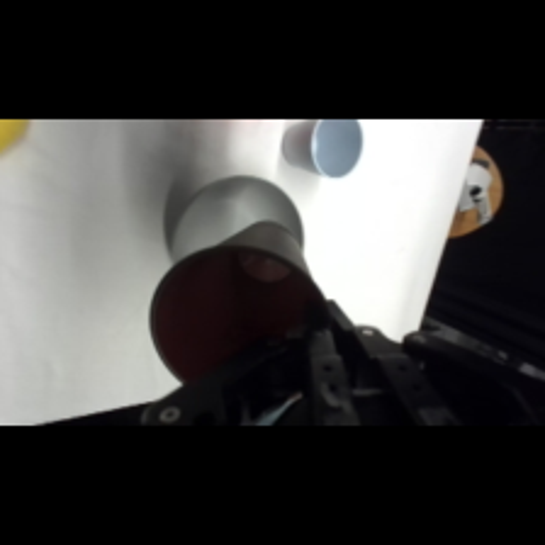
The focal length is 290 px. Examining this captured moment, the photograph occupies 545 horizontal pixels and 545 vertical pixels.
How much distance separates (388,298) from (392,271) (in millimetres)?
61

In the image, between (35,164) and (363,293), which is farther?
(363,293)

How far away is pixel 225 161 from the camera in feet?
1.247

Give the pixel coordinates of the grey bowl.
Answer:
(229, 217)

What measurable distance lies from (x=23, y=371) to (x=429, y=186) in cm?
71.5

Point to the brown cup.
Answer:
(229, 317)

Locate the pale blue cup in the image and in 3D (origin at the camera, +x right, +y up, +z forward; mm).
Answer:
(327,147), at (76, 182, 414)

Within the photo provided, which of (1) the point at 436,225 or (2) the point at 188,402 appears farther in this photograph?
(1) the point at 436,225

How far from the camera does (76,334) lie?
1.191ft

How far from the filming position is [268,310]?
208 mm

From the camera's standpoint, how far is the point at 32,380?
0.356 meters

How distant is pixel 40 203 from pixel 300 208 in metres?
0.323

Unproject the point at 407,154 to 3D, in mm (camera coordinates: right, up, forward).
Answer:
(241, 219, 529)

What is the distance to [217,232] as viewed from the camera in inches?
15.83

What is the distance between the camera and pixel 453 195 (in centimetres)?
63.5

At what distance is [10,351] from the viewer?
336mm

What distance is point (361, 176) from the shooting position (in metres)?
0.495

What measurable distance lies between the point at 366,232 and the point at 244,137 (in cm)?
28.1

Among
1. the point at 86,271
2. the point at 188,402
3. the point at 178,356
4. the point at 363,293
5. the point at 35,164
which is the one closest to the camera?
the point at 188,402

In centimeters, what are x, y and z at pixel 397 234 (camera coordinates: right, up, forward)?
(24.8, 8.3, 58.7)
